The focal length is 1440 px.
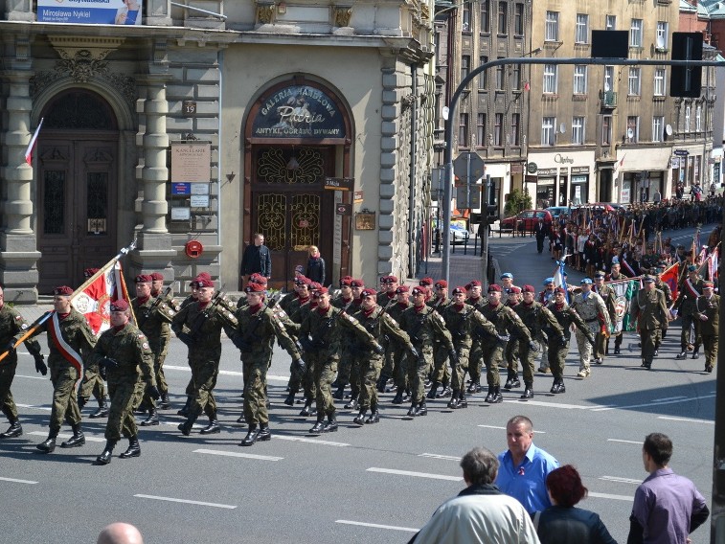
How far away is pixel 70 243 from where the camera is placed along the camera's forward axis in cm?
2999

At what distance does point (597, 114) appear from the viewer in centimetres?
7970

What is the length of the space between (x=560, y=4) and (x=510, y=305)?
5472cm

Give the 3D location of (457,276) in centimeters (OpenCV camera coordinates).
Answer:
(267, 12, 4035)

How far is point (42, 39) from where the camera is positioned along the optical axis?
2882cm

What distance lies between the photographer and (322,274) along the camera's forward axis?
2859 centimetres

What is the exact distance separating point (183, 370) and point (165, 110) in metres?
8.58

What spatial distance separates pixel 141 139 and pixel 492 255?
26.3m

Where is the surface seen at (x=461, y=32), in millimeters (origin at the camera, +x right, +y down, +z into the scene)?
(4585, -11151, 66711)

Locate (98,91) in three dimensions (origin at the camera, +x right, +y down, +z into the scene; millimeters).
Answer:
(-5441, -3716, 29613)

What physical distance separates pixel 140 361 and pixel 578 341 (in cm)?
1068

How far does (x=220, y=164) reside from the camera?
101 ft

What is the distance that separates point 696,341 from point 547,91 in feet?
164

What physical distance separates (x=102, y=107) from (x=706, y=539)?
64.2ft

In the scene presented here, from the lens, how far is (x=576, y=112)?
255 feet

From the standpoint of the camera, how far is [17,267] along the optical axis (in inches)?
1138

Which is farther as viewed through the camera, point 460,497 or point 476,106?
point 476,106

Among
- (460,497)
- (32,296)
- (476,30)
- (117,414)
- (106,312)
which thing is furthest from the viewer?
(476,30)

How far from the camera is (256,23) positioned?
1202 inches

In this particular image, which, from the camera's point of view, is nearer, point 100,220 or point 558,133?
point 100,220

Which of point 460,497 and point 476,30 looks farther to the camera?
point 476,30

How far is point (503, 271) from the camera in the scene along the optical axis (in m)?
46.5

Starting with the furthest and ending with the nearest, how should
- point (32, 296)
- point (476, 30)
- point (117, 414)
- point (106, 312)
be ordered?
1. point (476, 30)
2. point (32, 296)
3. point (106, 312)
4. point (117, 414)
